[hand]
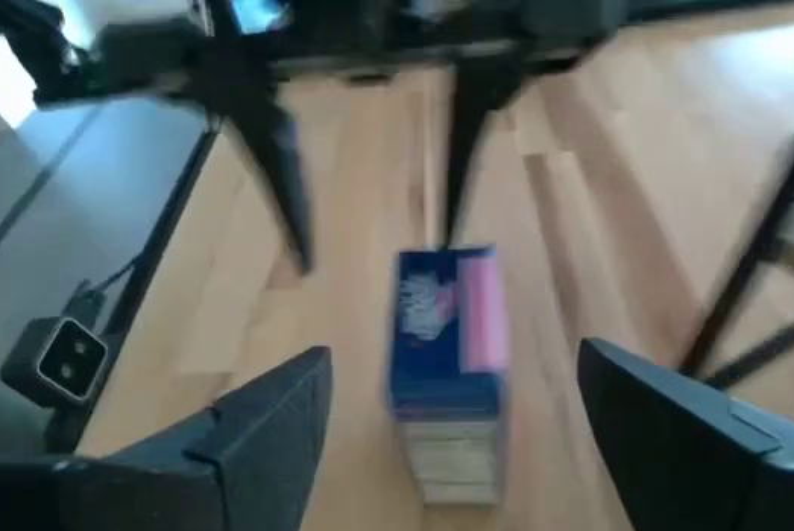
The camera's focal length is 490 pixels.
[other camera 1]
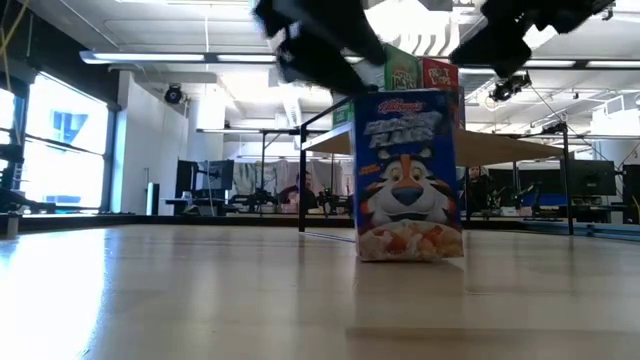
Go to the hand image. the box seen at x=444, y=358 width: 4 centimeters
